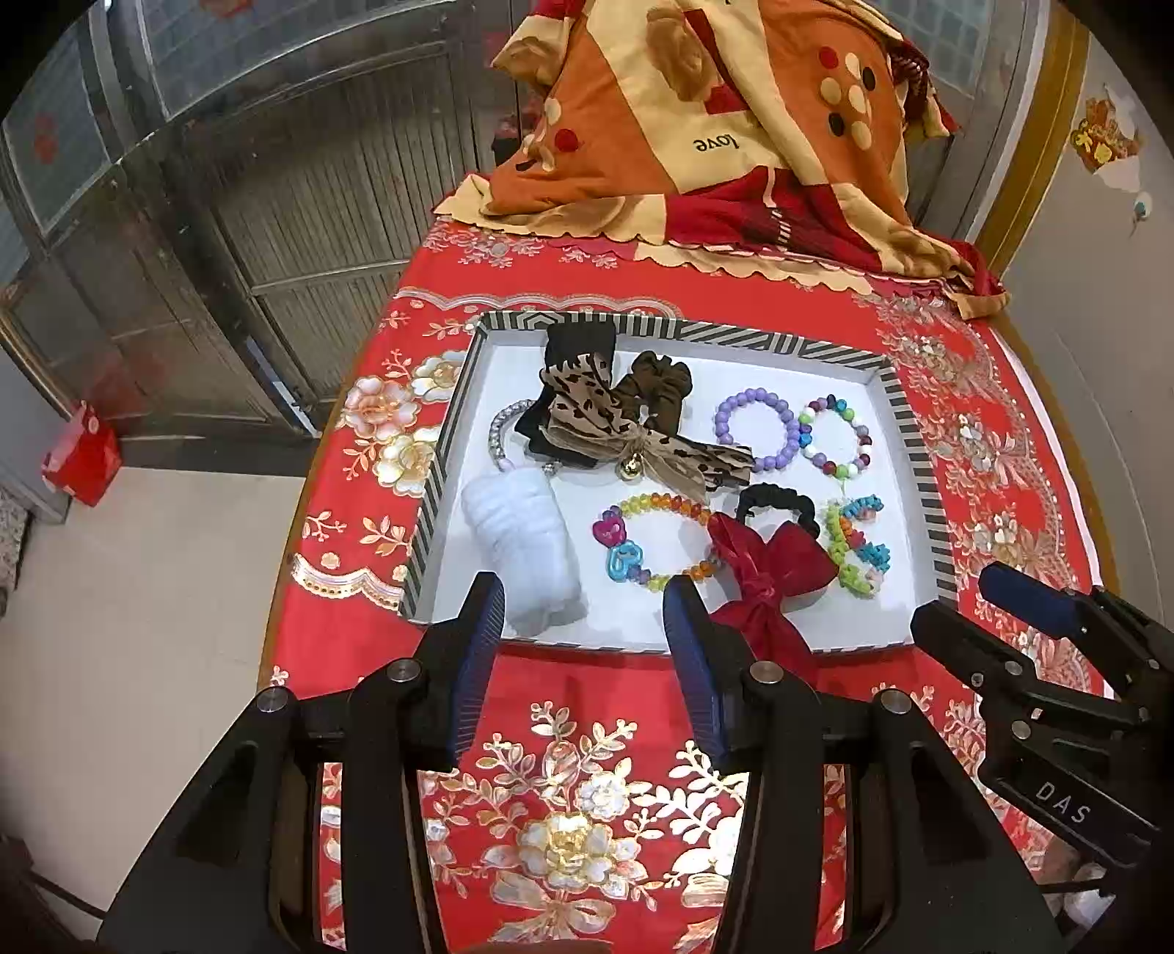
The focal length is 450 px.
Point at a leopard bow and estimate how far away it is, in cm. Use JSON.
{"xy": [593, 419], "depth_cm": 26.0}
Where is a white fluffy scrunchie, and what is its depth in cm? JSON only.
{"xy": [511, 508], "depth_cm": 23.2}
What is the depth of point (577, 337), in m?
0.30
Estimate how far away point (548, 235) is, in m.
0.43
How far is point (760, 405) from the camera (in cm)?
31.5
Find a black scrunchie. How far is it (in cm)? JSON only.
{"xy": [760, 494], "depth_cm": 26.3}
